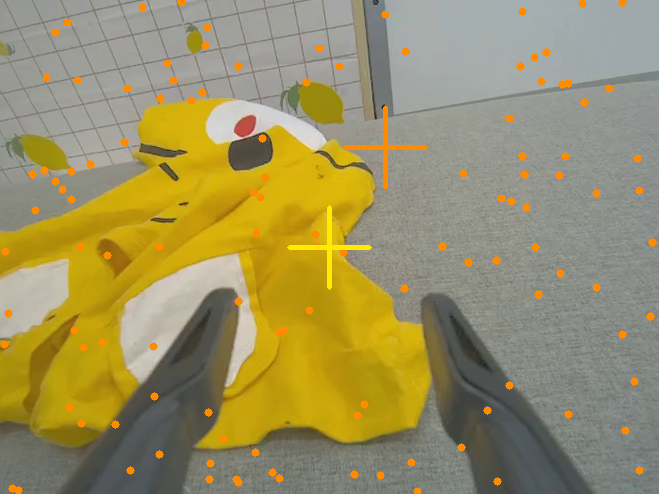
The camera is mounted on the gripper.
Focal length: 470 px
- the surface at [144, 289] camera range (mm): 211
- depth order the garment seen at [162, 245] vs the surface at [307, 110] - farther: surface at [307, 110]
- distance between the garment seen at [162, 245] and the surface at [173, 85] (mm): 744
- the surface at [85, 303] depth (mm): 229
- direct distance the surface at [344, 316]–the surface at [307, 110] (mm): 768
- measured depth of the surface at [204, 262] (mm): 220
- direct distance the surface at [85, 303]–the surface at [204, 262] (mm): 68
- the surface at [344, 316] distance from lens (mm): 198
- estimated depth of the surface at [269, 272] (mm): 229
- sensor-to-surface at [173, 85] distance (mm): 870
